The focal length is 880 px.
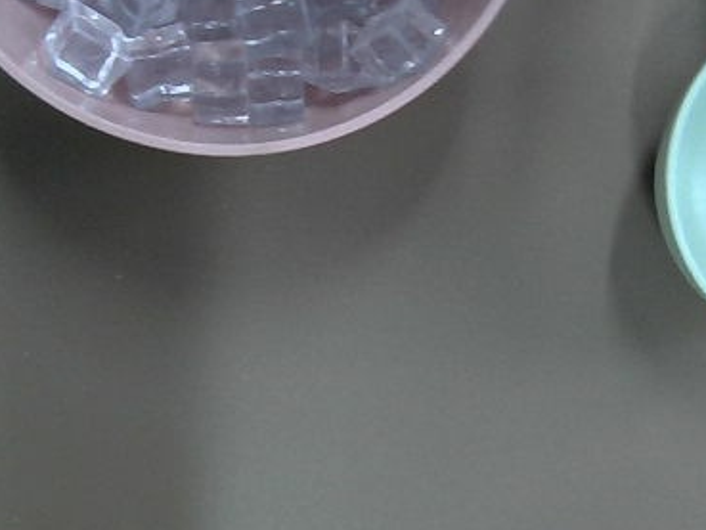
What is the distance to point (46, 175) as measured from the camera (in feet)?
1.186

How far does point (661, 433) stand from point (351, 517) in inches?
5.38

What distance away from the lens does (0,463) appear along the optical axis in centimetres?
36.4

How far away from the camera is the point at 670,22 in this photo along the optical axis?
0.372 m

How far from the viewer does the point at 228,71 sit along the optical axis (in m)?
0.312

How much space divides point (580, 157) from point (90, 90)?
0.199 metres

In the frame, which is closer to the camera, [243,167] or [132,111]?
[132,111]

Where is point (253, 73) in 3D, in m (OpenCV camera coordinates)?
(-0.035, -0.068, 0.312)

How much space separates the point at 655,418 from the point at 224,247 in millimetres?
196

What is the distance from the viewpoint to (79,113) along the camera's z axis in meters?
0.271

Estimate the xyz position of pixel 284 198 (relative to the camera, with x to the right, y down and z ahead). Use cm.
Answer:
(-2.9, -2.8, 36.6)

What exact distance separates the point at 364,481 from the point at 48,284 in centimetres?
15.4

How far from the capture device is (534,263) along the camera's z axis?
0.372 m

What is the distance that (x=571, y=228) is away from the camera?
1.223ft

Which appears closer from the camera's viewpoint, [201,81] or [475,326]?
[201,81]

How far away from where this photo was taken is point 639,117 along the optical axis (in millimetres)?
373

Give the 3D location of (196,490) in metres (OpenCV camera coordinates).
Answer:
(-0.065, 0.094, 0.368)

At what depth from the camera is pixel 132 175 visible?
14.30 inches

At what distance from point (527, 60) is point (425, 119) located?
50mm

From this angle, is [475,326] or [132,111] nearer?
[132,111]
